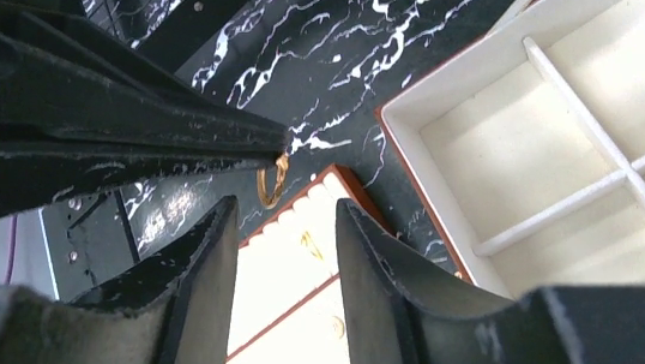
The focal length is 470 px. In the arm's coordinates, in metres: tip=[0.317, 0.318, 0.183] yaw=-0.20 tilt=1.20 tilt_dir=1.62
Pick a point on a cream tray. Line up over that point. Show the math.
Cream tray: at (287, 321)
Where the gripper would land: (440, 234)
Offset right in the picture ≈ -0.100 m
Offset up in the picture ≈ -0.054 m
Picture right, in the arm's axes = (cos(yaw), sin(yaw)) = (cos(-0.20), sin(-0.20)) = (0.980, -0.199)
Picture up, in the arm's axes = (-sin(yaw), cos(yaw)) = (0.199, 0.980)
Move = offset right × picture right + offset up × picture up = -0.100 × (0.980, -0.199) + (-0.054) × (0.199, 0.980) = (-0.109, -0.033) m
New position = tip + move = (0.317, 0.318) + (-0.109, -0.033) = (0.208, 0.285) m
Distance to move = √((-0.109)² + (-0.033)²) = 0.114 m
Already lined up (within 0.02 m)? 0.114 ≥ 0.02, so no
